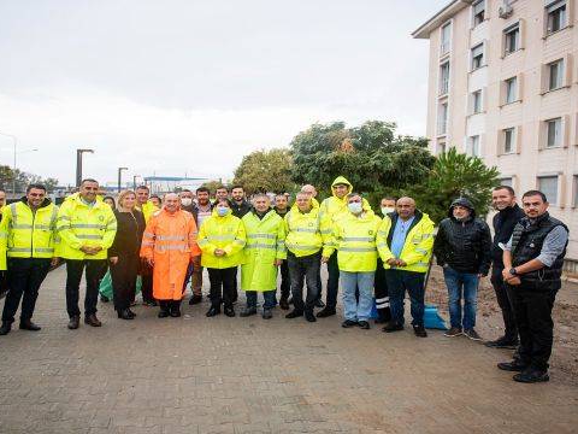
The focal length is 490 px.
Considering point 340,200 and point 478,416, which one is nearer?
point 478,416

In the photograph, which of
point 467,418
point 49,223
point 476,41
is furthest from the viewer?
point 476,41

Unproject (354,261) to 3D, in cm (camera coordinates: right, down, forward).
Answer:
(90, 60, 672)

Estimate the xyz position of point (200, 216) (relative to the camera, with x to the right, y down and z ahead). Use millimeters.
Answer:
(-1614, -10, 8764)

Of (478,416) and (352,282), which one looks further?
(352,282)

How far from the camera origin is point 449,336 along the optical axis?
6540 millimetres

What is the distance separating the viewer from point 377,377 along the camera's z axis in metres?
4.92

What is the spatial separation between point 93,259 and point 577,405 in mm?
5672

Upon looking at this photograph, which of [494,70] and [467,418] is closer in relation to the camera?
[467,418]

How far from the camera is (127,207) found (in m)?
7.25

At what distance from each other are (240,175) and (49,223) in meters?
51.6

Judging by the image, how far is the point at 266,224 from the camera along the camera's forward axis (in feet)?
23.9

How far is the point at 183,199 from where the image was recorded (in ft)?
27.3

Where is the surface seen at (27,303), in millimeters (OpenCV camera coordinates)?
(-3391, 1115, 6138)

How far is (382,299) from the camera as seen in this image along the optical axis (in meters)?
7.20

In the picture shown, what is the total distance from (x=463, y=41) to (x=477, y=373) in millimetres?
26915

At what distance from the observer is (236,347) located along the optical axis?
225 inches

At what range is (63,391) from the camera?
14.0 ft

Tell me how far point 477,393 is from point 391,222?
2.67 m

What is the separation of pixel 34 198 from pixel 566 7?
22477mm

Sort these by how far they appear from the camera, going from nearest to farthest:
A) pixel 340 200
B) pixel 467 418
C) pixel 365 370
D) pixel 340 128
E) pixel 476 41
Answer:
pixel 467 418, pixel 365 370, pixel 340 200, pixel 340 128, pixel 476 41

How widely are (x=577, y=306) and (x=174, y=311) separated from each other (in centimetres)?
787

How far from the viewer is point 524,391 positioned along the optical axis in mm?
4751
